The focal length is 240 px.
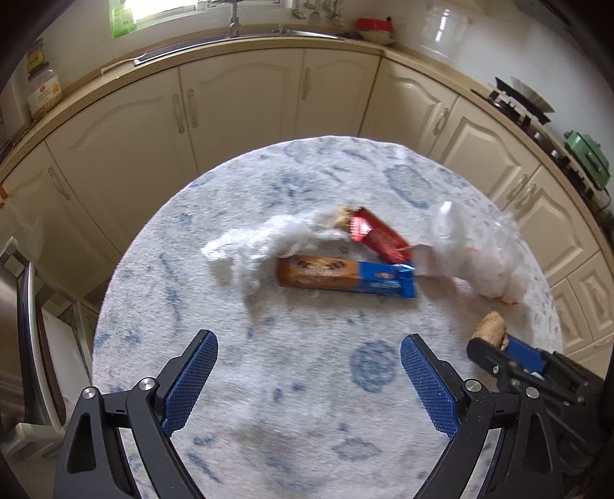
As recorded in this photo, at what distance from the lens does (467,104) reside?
57.2 cm

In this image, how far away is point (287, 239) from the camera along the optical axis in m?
0.17

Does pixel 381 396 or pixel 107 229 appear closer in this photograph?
pixel 381 396

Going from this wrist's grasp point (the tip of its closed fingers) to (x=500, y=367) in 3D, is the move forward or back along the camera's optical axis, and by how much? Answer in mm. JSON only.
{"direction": "back", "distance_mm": 22}

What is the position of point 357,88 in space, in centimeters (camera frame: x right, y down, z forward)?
(22.2, -80.4, 81.9)

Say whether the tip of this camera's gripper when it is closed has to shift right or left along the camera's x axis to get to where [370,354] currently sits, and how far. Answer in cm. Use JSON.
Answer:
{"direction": "right", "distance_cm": 4.7}

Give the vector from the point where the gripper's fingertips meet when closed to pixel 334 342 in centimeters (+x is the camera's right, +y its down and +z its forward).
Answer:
(2.0, 1.9, 3.4)

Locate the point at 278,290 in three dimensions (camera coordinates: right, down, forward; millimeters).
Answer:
(-22, 17, 179)

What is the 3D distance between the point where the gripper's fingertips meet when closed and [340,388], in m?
0.06

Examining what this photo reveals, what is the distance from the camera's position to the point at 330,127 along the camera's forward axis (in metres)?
0.95

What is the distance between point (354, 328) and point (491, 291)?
14.0cm

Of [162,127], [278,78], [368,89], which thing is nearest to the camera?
[162,127]

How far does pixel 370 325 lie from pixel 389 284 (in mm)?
36

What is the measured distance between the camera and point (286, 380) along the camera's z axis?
0.484ft

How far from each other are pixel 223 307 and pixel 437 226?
0.559ft

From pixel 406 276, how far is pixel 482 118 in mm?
876

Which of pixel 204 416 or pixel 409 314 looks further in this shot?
pixel 409 314

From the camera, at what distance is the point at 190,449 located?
0.11 meters

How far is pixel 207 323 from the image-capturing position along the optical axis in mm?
160

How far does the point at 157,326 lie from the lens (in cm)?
15.1

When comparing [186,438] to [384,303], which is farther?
[384,303]

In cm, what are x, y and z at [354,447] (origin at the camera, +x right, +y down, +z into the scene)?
(3.3, 12.3, 12.8)

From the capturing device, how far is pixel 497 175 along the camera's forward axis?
25.14 inches

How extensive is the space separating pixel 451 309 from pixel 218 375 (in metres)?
0.20

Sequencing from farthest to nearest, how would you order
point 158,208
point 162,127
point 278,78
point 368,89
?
point 368,89 > point 158,208 > point 278,78 > point 162,127

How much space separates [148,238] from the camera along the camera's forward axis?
186mm

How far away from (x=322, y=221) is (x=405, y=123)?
100.5 cm
